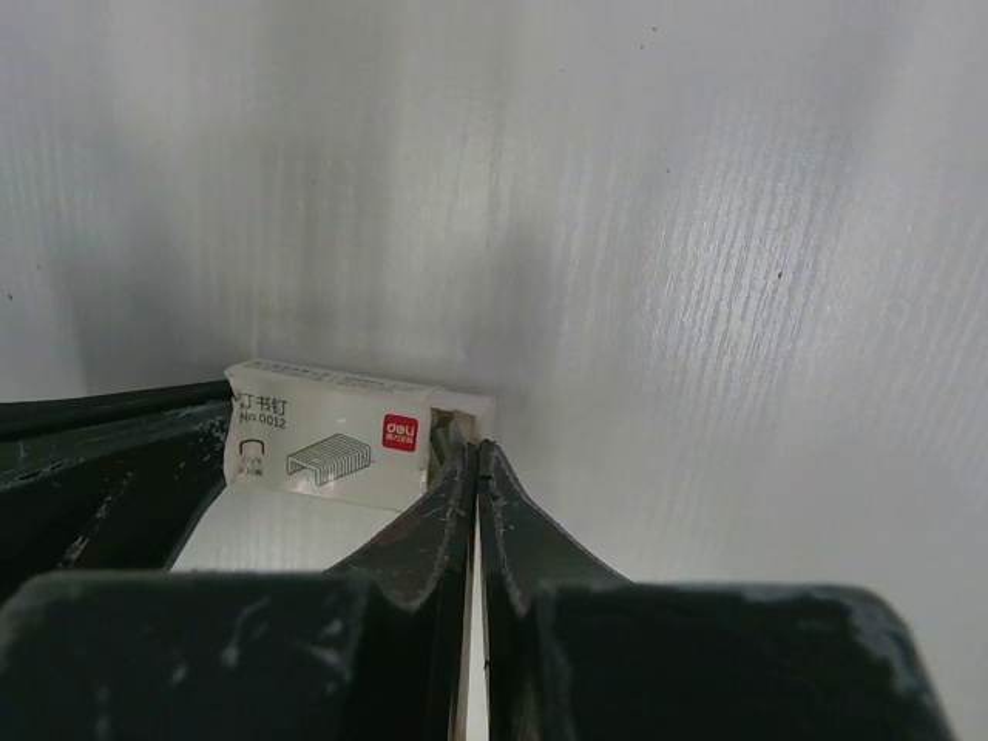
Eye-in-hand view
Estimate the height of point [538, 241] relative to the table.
0.0 centimeters.
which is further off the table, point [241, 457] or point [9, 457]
Point [9, 457].
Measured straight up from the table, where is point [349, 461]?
1.8 centimeters.
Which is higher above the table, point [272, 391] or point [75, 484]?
Point [75, 484].
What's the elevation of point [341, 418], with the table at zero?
1.7 centimeters.
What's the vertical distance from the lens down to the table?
14.6 centimeters.
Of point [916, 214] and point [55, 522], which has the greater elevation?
Point [55, 522].
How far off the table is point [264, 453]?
1.8 centimeters.
